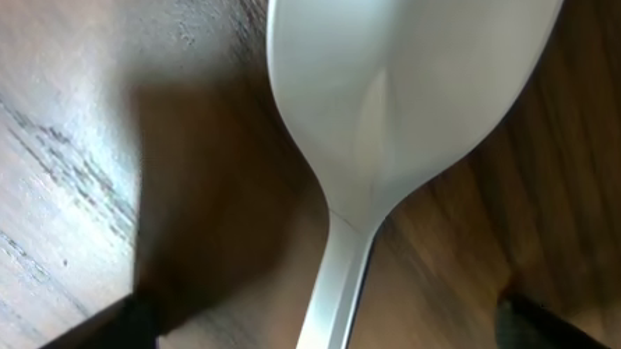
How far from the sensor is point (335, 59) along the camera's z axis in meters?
0.067

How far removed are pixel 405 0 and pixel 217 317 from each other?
0.240ft

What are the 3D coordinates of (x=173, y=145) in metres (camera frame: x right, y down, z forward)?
(-0.024, -0.005, 0.079)

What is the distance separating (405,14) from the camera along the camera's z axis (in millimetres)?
64

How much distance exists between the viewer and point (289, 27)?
6.5 centimetres

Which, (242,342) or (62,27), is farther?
(242,342)

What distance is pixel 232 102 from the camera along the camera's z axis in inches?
2.97

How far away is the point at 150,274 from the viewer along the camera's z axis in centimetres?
9.3

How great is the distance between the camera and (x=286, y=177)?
0.082 m

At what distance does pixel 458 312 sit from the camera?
0.319ft

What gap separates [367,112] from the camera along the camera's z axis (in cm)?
7.0

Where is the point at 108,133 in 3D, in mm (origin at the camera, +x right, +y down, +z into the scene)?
(-35, -7, 78)

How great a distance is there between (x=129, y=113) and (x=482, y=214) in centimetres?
6.6

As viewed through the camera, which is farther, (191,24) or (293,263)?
(293,263)

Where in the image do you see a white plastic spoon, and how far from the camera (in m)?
(416, 60), 0.066 m

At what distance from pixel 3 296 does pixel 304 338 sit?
0.063 meters

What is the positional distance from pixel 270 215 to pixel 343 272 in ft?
0.063
